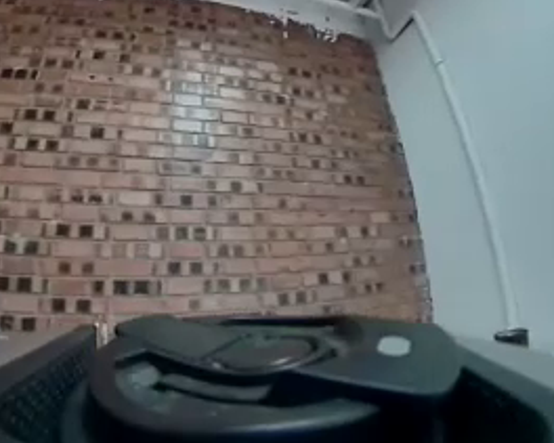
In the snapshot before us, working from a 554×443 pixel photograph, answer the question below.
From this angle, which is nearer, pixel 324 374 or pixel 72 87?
pixel 324 374

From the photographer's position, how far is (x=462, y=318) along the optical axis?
49.83 inches

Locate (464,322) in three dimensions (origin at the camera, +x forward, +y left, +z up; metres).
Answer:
(1.254, -0.800, -0.443)

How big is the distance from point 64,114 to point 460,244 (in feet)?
5.521

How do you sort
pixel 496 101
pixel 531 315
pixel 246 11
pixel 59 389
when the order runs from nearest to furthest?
pixel 59 389, pixel 531 315, pixel 496 101, pixel 246 11

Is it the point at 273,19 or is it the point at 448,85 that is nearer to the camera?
the point at 448,85

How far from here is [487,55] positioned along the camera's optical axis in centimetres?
107.4

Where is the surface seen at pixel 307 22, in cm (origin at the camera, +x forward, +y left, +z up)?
(156.7, -18.4, 110.9)

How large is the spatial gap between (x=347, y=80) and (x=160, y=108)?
97.8 centimetres

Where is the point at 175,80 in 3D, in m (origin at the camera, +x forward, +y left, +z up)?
(1.189, 0.420, 0.578)

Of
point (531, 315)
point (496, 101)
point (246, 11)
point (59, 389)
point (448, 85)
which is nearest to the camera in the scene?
point (59, 389)

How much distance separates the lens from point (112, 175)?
3.360 ft

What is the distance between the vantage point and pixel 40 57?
98.4cm

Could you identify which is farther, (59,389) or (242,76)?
(242,76)

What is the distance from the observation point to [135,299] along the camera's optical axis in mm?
975

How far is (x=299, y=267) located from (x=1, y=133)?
1.226 m

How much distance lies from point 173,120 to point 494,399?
1.252 m

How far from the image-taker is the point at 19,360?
7.3cm

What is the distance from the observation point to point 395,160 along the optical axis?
5.068 feet

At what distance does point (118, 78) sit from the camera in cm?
109.9

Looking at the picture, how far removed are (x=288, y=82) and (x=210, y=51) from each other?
392 mm

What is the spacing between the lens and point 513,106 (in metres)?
1.013

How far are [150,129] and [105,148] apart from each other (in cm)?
18.1
